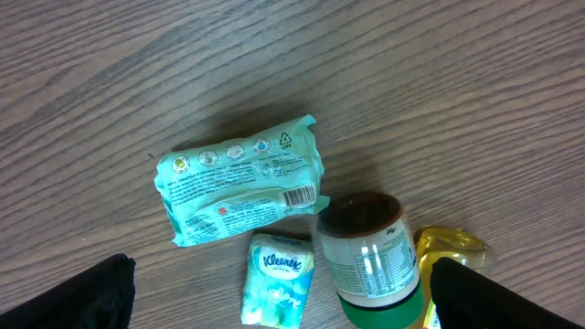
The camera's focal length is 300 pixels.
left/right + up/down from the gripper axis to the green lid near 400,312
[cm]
In the tool frame, pointing the fingers straight at the green lid near 400,312 calls for a shift of 7.8 cm to the right and 11.0 cm down.
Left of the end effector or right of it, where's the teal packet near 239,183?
Left, no doubt.
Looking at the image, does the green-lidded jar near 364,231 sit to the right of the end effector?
Yes.
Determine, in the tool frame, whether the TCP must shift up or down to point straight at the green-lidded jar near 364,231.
Go down.
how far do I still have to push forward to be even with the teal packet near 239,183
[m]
0.121 m.
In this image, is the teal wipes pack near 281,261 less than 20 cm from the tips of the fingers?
Yes.
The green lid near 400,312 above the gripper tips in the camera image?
No.
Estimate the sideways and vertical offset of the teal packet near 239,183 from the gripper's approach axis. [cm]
Go 3.8 cm to the left and 3.3 cm down.
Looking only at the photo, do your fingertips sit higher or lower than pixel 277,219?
In the photo, the fingertips appear lower than pixel 277,219.
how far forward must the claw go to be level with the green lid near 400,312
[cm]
Around 7.4 cm forward.
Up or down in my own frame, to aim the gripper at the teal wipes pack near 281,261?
Go down.
